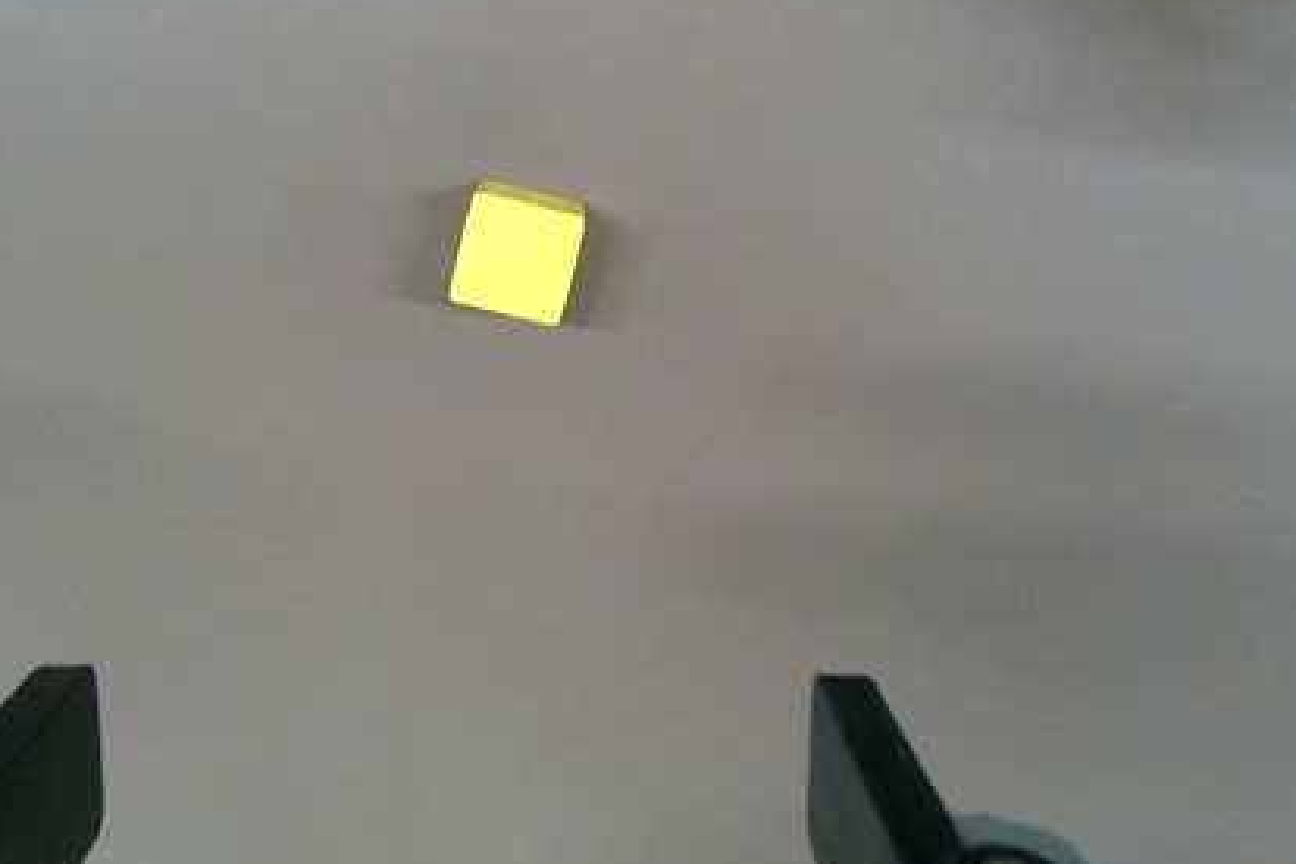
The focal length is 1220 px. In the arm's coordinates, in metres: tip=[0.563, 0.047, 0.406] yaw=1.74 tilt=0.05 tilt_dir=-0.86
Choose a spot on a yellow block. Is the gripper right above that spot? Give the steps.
Yellow block: pixel (521, 236)
Going straight down, the gripper lands at: (549, 284)
Gap right in the picture ≈ -0.012 m
Gap up in the picture ≈ 0.020 m
Picture right, in the arm's axes = (cos(yaw), sin(yaw)) = (cos(1.74), sin(1.74)) = (-0.168, 0.986)
Picture up, in the arm's axes = (-sin(yaw), cos(yaw)) = (-0.986, -0.168)
Move = gap right × picture right + gap up × picture up = -0.012 × (-0.168, 0.986) + 0.020 × (-0.986, -0.168) = (-0.018, -0.015) m
Goal = tip + move = (0.563, 0.047) + (-0.018, -0.015) = (0.545, 0.032) m
Length of the move = √((-0.018)² + (-0.015)²) = 0.023 m
Lined up (within 0.02 m)? 0.023 ≥ 0.02, so no
